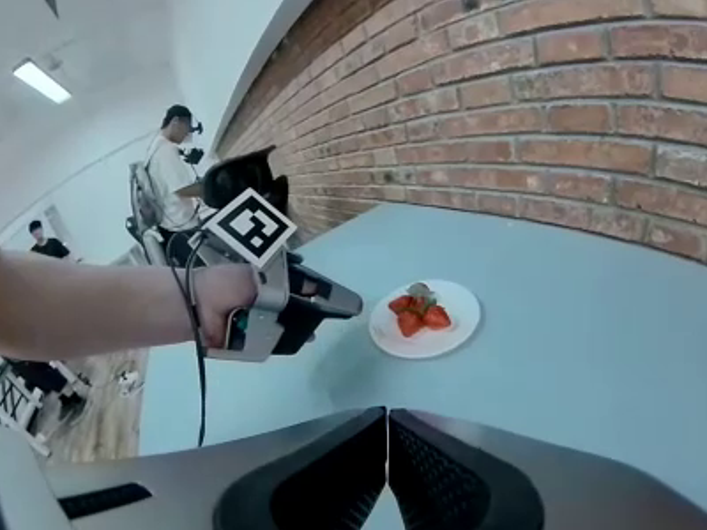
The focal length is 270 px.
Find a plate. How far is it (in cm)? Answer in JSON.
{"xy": [430, 343], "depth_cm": 31.6}
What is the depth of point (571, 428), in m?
0.19
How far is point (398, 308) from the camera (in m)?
0.36
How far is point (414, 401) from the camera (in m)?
0.27
